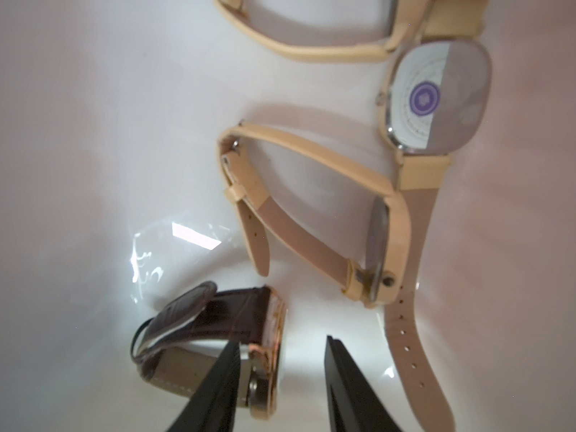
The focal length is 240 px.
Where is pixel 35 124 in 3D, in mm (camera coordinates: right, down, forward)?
(-73, -25, 69)

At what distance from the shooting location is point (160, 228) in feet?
0.328

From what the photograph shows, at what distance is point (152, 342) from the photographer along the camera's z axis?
0.316 feet

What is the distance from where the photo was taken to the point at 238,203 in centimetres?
8.5

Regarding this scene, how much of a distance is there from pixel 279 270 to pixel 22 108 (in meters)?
0.096

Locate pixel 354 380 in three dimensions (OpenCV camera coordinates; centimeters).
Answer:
(2.0, 4.7, 7.4)

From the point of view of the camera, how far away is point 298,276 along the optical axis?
0.111 m

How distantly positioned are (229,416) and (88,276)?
0.250 feet

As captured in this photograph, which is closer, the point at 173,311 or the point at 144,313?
the point at 173,311

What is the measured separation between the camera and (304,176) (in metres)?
0.094

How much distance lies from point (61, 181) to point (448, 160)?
13.1 centimetres

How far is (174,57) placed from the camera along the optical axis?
3.08 inches

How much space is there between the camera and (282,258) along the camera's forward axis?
107 millimetres

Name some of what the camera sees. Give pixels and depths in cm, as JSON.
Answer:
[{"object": "box floor", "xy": [101, 149], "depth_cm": 8.6}, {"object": "brown-strapped watch", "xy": [221, 310], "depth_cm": 9.1}]

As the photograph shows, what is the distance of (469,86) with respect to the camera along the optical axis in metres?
0.078

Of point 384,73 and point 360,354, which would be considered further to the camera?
point 360,354

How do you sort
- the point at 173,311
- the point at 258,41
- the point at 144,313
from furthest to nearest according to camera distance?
the point at 144,313, the point at 173,311, the point at 258,41

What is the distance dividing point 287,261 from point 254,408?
5.2 centimetres
